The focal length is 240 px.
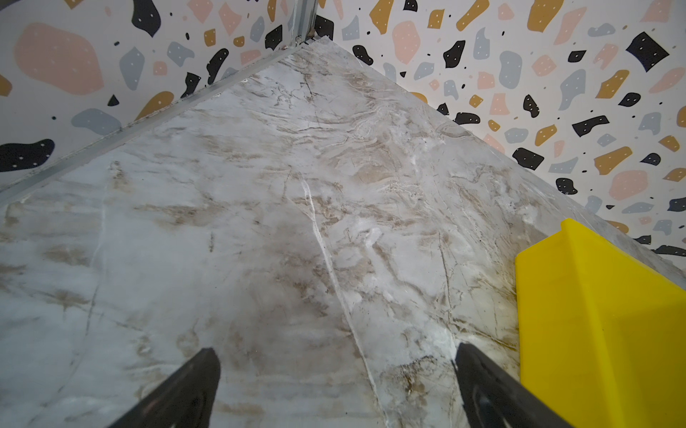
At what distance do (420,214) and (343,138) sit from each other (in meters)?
0.138

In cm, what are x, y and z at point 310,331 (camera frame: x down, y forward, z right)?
(7.9, 19.0, -2.2)

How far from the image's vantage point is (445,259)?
10.84 inches

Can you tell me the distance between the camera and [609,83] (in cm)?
38.9

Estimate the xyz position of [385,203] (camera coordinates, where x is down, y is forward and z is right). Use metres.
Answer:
(-0.023, 0.289, 0.057)

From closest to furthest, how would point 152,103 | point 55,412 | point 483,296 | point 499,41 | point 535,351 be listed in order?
point 55,412, point 535,351, point 483,296, point 152,103, point 499,41

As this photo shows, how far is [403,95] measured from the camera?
17.76 inches

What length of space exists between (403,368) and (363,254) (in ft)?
0.321

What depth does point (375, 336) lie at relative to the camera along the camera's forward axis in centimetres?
20.5

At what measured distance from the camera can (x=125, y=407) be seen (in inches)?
5.39

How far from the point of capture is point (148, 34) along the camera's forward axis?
26.0 cm

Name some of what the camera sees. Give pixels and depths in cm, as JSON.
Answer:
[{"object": "bin", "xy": [593, 314], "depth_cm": 20.1}]

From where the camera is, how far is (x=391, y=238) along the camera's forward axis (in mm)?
264

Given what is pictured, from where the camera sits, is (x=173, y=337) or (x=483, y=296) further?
(x=483, y=296)

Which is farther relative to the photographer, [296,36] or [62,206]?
[296,36]

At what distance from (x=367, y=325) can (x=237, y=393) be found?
10.6 cm

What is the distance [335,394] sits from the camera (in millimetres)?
174

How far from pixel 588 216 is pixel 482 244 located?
32.1 centimetres
